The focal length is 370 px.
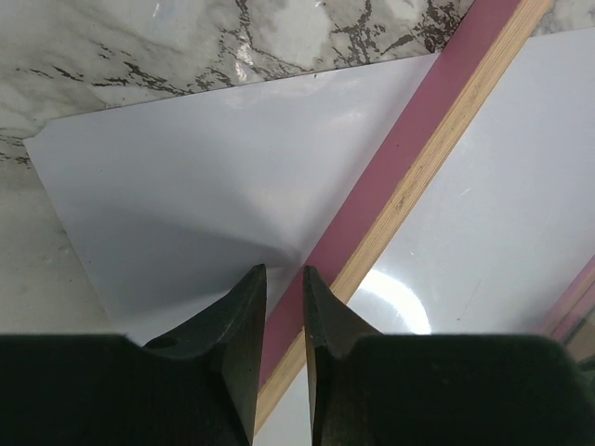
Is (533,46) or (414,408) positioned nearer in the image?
(414,408)

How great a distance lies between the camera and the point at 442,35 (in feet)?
0.47

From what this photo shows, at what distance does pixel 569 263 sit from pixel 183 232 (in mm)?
349

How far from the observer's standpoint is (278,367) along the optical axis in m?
0.16

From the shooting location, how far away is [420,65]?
0.14 meters

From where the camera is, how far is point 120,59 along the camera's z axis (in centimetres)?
9.6

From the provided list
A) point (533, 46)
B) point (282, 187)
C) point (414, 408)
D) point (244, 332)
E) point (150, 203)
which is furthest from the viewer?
point (533, 46)

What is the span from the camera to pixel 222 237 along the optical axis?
5.35 inches

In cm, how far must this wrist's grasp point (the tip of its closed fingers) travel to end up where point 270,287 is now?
1.3

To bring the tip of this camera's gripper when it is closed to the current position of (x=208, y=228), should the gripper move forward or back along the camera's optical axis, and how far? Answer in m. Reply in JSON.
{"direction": "back", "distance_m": 0.018}

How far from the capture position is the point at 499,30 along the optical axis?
0.447 feet

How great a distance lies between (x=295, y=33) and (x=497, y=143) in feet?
0.44

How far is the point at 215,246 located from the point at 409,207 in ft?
0.26

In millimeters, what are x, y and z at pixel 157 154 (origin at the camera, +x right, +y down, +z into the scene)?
(-44, -22, 111)

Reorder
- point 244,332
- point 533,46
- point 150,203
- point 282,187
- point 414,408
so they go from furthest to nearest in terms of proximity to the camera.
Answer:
1. point 533,46
2. point 282,187
3. point 150,203
4. point 244,332
5. point 414,408

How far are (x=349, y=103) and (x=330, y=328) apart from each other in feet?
0.29

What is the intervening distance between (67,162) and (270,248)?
76 mm

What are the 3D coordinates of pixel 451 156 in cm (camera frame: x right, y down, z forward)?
(7.4, -3.5, 17.9)

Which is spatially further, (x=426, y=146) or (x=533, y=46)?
(x=533, y=46)

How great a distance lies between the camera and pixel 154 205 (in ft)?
0.39

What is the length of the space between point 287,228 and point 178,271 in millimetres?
46

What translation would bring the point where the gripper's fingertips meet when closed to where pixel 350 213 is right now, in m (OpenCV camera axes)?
(0.028, -0.025, 0.004)

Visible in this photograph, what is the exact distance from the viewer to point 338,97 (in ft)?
0.44

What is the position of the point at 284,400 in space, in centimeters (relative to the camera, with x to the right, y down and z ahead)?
(-0.9, 9.8, 20.4)

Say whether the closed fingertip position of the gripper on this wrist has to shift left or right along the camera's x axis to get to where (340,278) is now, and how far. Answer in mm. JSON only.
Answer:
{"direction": "right", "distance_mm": 23}

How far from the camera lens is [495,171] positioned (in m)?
0.20
